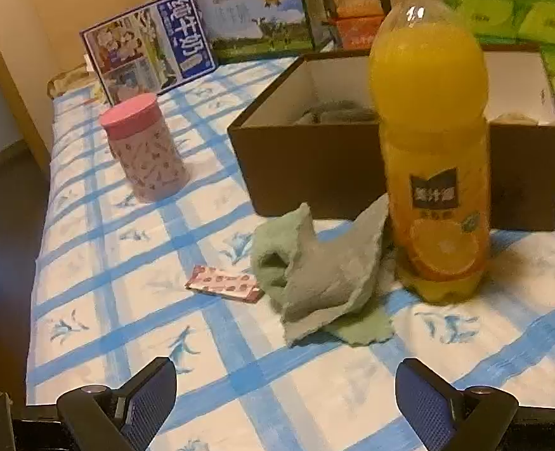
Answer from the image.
How far is point column 260, row 182 from where the picture was taken? Somewhere near 536mm.
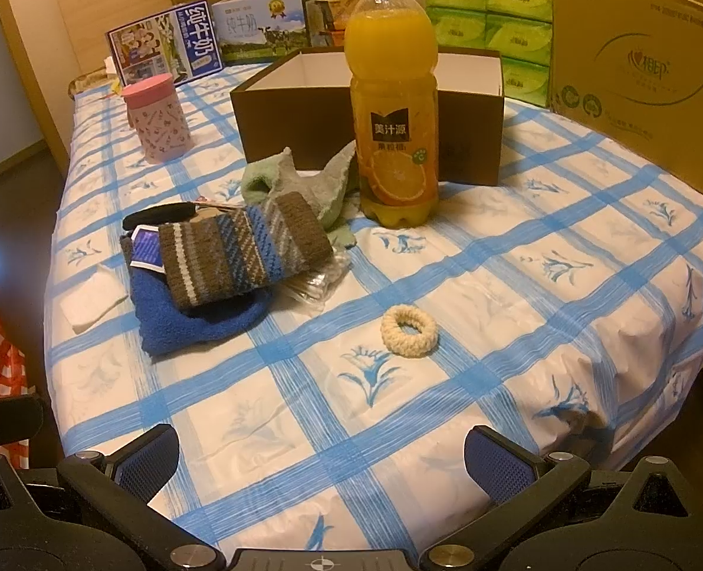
How far is point column 322, row 72 from where the picture was taken? Somewhere near 713mm.
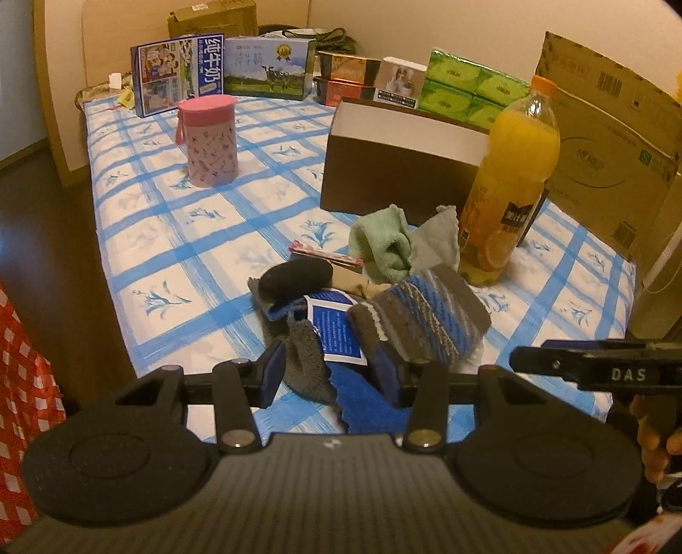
How far is point column 492, row 39 from where the picture was taken? Somewhere near 925mm.
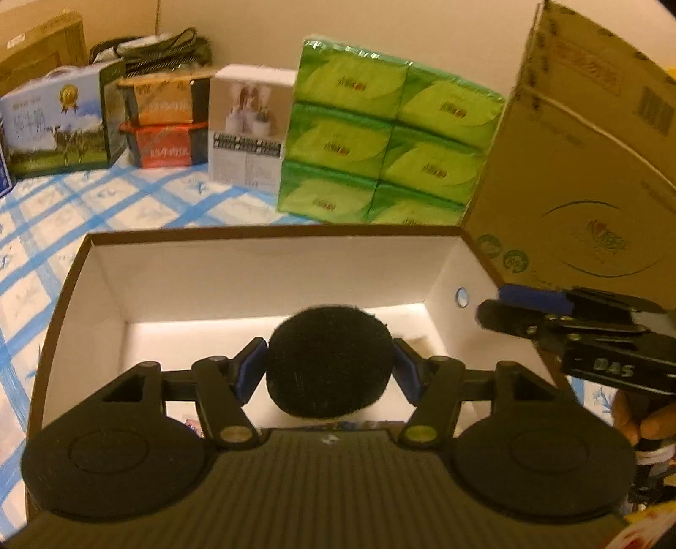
How far is point column 479, row 387 from where the picture was taken? Somewhere near 86mm.
